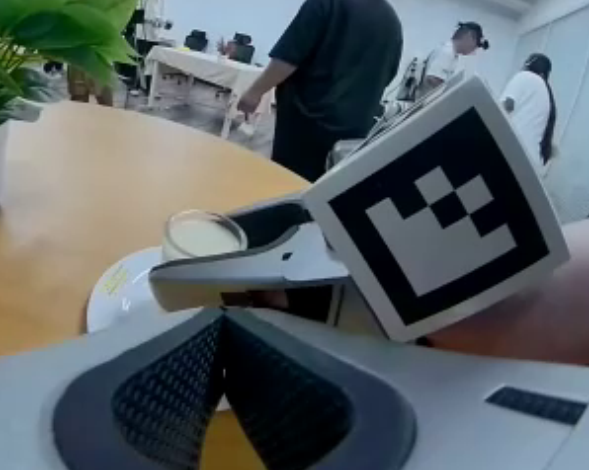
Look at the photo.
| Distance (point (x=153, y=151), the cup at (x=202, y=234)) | 34.4 centimetres |
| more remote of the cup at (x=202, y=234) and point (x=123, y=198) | Point (x=123, y=198) |
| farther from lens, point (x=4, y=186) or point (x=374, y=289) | Point (x=4, y=186) |
